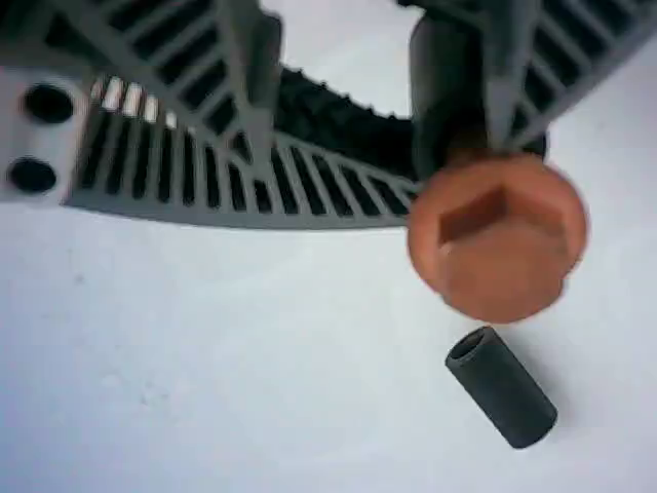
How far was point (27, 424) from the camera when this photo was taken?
8.58 inches

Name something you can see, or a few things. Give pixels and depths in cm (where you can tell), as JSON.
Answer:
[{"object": "white paper", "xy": [205, 390], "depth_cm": 24.0}, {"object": "copper bolt", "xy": [497, 235]}, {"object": "loose black sleeve", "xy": [501, 388]}]

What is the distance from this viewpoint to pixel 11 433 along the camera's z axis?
0.215m

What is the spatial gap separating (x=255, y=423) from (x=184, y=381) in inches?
1.67

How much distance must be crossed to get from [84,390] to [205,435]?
63mm

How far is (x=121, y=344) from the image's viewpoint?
241mm

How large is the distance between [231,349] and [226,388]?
2.0 cm

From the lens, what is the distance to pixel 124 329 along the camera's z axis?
0.244 metres

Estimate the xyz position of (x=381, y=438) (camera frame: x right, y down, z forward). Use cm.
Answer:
(2.9, 10.3, 25.0)

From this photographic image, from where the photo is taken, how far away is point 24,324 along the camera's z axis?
0.771ft

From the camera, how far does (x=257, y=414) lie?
0.241m

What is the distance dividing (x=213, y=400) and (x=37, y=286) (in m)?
0.110

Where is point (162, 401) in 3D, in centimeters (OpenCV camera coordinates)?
(-8.3, 7.8, 23.4)

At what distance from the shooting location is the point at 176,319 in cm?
25.2

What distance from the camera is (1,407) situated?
219 millimetres
